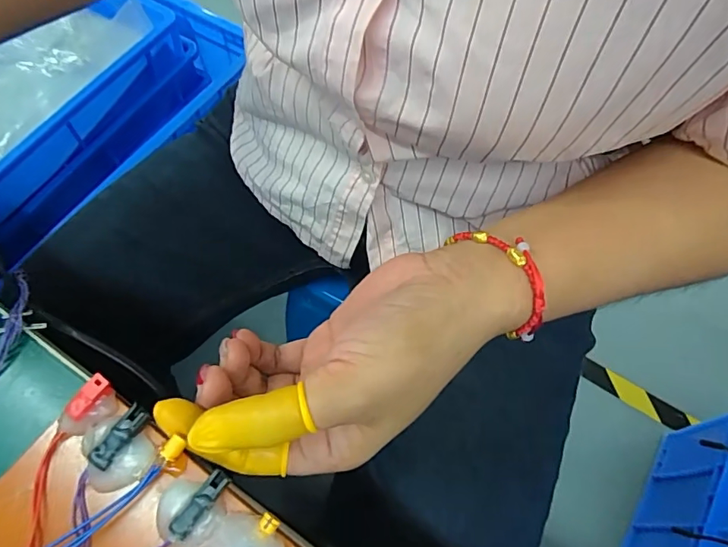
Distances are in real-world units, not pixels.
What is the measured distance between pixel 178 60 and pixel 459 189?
0.566m

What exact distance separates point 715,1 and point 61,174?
2.305 ft

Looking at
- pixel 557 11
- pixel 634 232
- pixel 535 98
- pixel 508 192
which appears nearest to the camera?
pixel 557 11

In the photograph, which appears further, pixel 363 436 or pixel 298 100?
pixel 298 100

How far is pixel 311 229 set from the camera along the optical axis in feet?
1.404

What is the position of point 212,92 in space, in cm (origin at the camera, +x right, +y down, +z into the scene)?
(-21.3, -25.5, 69.4)

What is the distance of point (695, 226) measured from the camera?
25.2cm

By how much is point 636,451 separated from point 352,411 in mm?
947

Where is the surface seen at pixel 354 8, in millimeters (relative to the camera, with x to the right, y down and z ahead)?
(-5, -121, 227)

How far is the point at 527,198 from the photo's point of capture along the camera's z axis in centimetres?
34.8

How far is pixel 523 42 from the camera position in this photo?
20.1 centimetres

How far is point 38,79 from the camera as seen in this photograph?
654 mm

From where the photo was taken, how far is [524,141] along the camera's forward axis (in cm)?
24.2

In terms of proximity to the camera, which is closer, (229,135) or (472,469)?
(472,469)

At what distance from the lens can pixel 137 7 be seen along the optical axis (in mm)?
647

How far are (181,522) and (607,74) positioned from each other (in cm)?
24.4

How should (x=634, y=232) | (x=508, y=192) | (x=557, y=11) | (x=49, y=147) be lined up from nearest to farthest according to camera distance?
(x=557, y=11)
(x=634, y=232)
(x=508, y=192)
(x=49, y=147)

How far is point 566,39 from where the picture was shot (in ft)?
0.643

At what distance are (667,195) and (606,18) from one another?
11.2cm

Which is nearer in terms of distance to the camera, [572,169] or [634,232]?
[634,232]

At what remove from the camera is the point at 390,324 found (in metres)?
0.198

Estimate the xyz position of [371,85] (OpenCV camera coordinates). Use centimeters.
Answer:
(0.4, -9.4, 24.7)
